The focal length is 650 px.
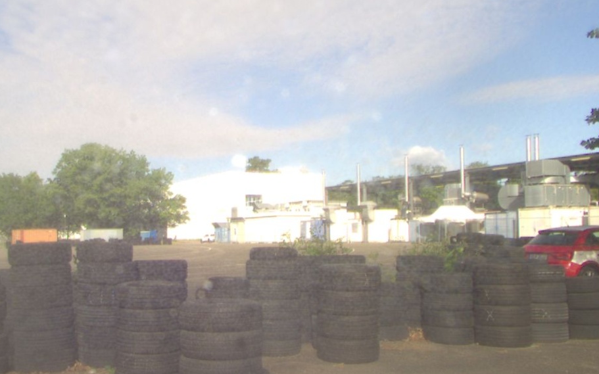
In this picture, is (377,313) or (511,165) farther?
(511,165)

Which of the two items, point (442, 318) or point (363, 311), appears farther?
point (442, 318)

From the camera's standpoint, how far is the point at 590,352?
8.33 meters

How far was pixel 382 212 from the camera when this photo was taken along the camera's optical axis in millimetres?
77149

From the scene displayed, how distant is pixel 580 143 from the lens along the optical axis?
554 inches

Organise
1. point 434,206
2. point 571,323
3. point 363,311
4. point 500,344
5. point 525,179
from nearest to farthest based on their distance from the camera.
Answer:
1. point 363,311
2. point 500,344
3. point 571,323
4. point 525,179
5. point 434,206

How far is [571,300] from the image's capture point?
927cm

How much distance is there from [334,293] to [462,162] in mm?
60882

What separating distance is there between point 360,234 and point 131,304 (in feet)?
247

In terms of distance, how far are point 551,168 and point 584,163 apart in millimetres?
6419

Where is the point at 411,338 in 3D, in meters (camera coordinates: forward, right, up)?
(9.04, 1.47, -1.98)

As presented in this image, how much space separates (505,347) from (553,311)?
0.92 meters

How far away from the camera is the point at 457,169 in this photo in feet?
219

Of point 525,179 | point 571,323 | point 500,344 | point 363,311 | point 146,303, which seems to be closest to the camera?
point 146,303

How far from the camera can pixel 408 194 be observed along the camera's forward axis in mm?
72608

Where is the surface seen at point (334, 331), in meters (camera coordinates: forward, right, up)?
(7.10, 0.36, -1.51)

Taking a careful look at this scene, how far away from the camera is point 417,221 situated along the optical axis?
68.7m

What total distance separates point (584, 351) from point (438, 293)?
175 cm

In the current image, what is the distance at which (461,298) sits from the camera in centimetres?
874

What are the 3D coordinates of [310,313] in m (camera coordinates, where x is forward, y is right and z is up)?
(8.32, 0.11, -1.55)

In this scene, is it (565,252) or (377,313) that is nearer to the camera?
(377,313)

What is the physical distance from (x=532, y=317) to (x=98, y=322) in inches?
214

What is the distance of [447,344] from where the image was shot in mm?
8671
